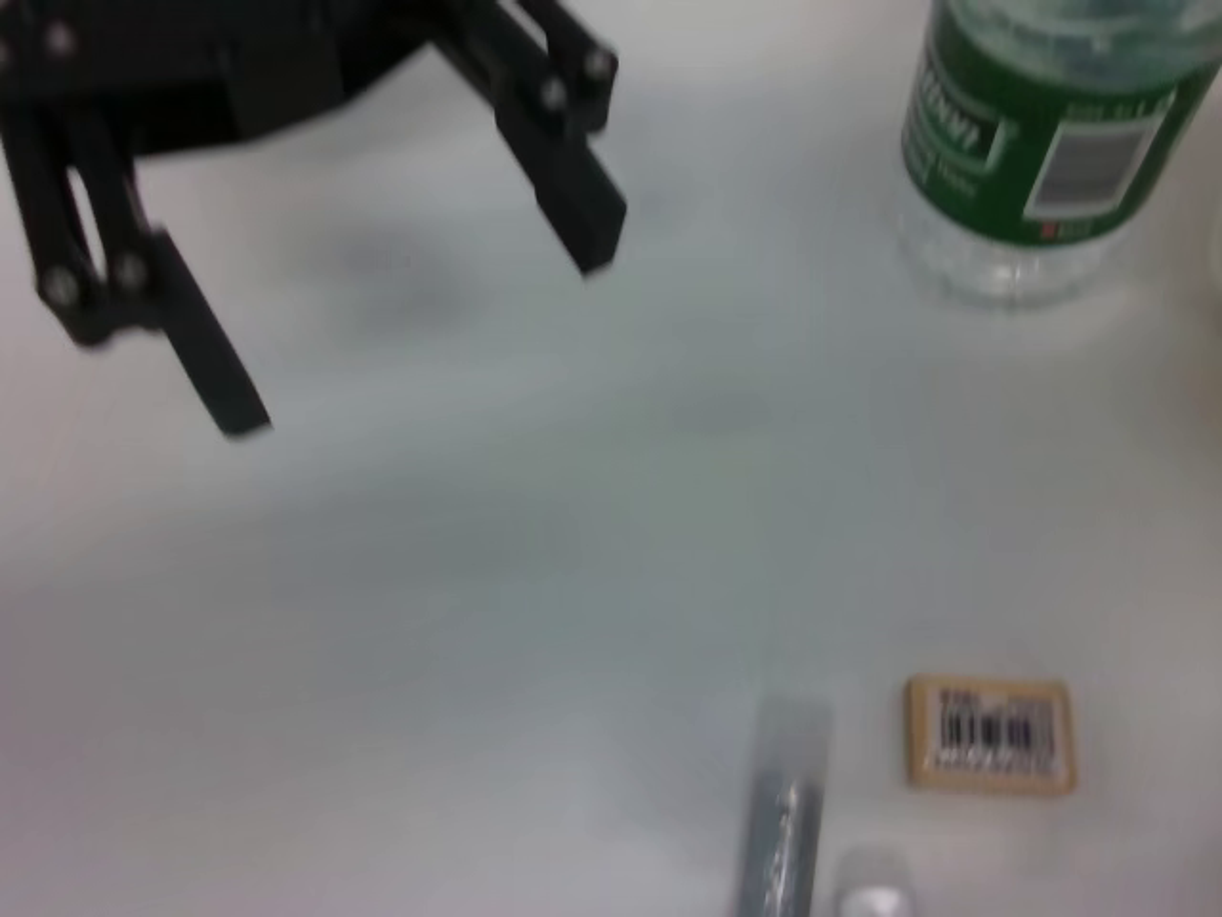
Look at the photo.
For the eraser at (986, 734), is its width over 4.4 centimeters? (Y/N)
N.

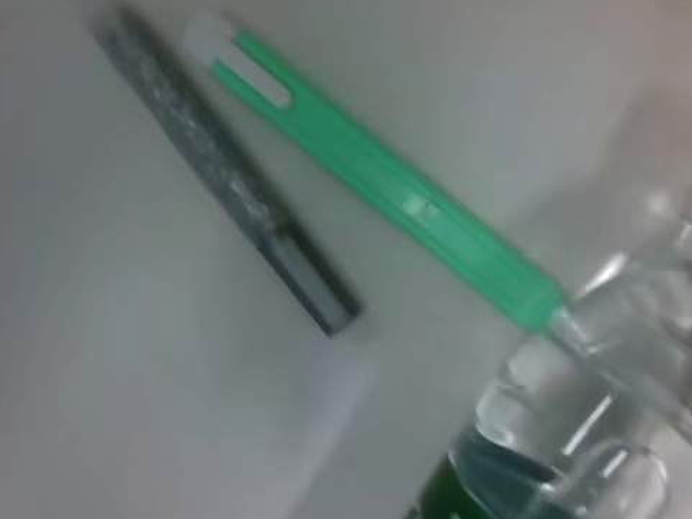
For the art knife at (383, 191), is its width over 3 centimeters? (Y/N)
N.

